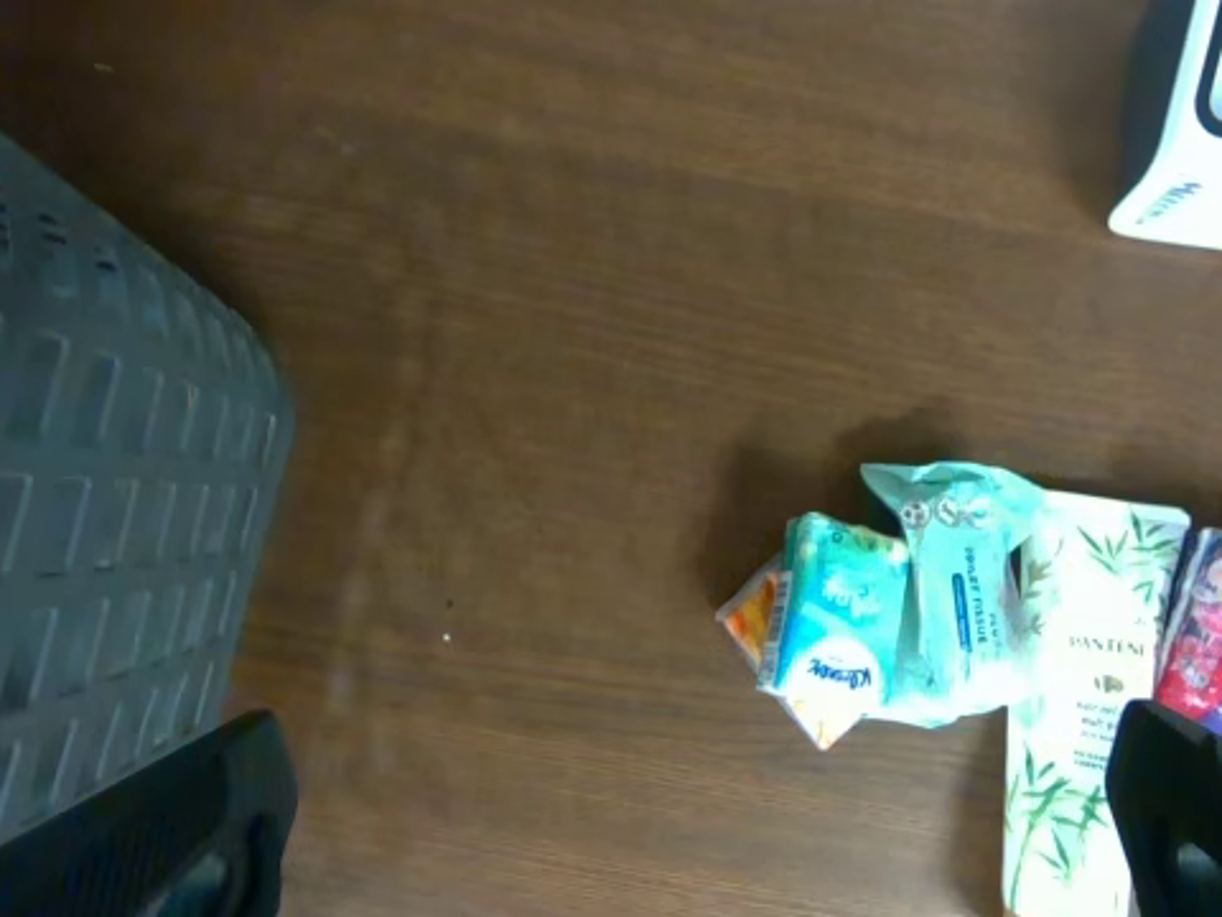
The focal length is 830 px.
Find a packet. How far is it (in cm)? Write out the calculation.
Pixel: (963, 505)
Endpoints: (951, 462), (959, 714)
Apparent size = √((959 - 951)² + (714 - 462)²) = 252 px
Actual size ≈ 10.8 cm
Distance from the camera = focal length · actual size / apparent size = 830 · 10.8 / 252 = 35.6 cm
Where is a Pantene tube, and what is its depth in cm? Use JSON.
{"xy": [1103, 546], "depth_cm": 37.3}
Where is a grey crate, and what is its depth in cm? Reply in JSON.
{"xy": [90, 408], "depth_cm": 22.9}
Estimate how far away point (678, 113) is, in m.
0.412
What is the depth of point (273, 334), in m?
0.396
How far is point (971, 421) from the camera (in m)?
0.402
